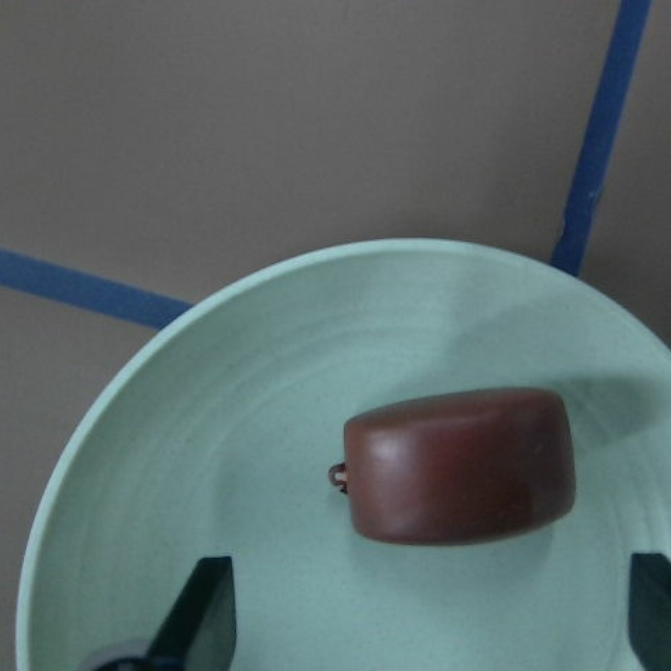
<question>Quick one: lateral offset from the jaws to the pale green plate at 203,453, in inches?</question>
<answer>Something like 2.4 inches to the left.</answer>
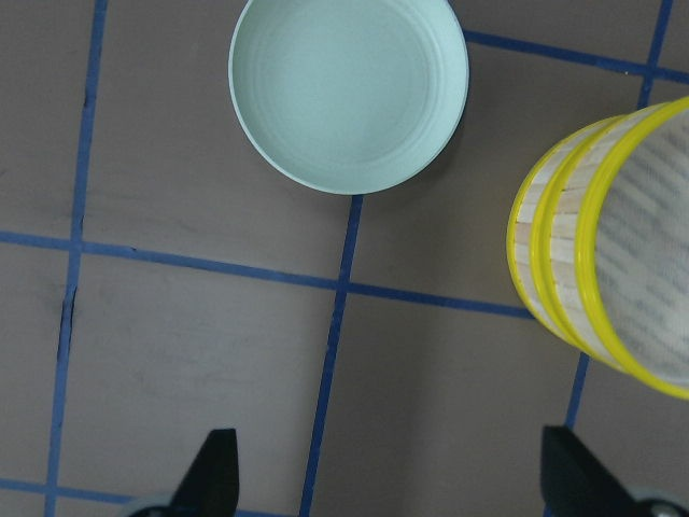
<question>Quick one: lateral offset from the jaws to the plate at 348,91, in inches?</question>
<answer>Something like 0.5 inches to the left.</answer>
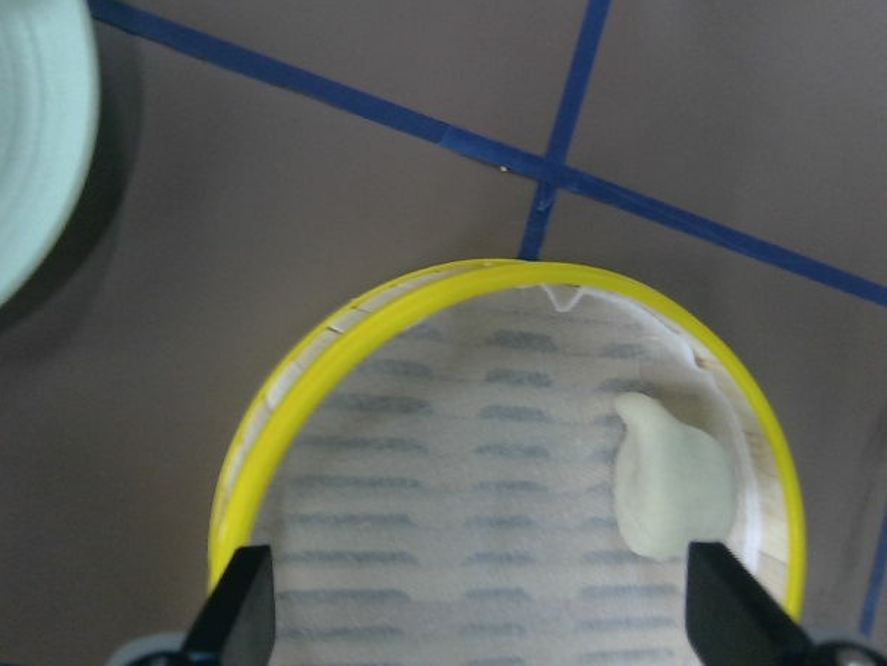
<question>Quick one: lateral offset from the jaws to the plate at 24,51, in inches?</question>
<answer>Something like 5.6 inches to the left.</answer>
